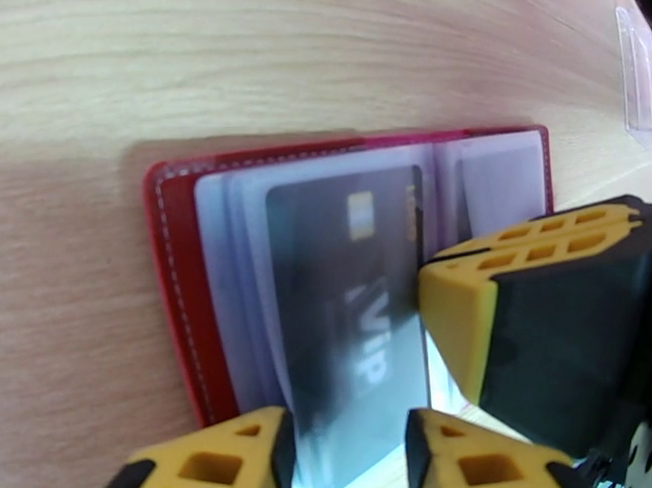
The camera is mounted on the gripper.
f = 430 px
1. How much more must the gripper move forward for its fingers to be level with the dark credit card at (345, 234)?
2.9 centimeters ahead.
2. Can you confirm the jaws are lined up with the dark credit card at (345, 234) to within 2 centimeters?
No.
